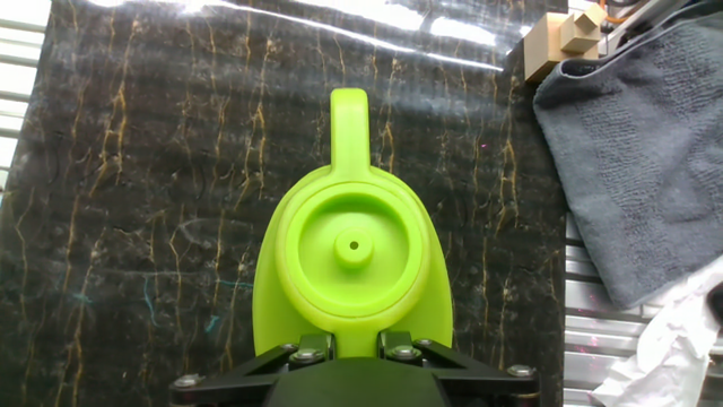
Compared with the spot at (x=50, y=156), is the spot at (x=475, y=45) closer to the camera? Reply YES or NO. NO.
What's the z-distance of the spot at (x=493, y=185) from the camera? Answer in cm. 60.1 cm.
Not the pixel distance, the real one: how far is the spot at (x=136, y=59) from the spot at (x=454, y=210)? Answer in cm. 39.4 cm.
